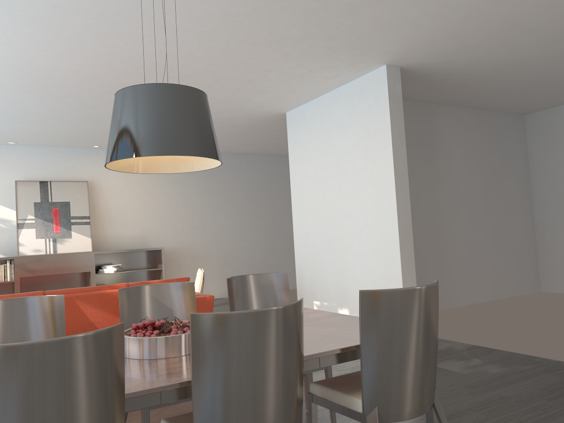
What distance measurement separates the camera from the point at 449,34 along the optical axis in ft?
16.1

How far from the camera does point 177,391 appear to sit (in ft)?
5.86

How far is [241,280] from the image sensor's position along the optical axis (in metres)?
3.41

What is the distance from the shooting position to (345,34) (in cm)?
475

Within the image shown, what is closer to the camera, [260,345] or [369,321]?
[260,345]

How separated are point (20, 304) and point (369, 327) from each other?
1.94 meters

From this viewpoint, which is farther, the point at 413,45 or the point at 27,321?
the point at 413,45

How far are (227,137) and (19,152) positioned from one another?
3734 millimetres

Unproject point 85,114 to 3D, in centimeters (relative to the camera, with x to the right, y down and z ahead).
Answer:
(-283, -133, 704)

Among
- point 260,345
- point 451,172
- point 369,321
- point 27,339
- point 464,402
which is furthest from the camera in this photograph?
point 451,172

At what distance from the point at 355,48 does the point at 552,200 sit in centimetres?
526

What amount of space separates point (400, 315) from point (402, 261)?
3.58 m

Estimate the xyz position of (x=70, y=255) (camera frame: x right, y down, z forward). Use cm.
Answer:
(-366, 83, 844)

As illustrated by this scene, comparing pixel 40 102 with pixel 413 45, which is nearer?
pixel 413 45

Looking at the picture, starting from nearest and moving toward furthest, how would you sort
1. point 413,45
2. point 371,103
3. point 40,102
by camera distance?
point 413,45
point 371,103
point 40,102

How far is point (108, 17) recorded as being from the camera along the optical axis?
412cm

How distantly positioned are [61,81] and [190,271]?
5.41 m

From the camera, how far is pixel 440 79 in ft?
20.9

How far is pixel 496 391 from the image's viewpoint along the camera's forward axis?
3555 mm

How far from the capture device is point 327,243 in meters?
6.73

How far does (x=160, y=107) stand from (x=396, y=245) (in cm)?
397

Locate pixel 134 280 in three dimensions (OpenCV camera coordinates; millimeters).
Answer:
(-2856, 1423, 9469)

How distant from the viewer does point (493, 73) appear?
6.25 meters
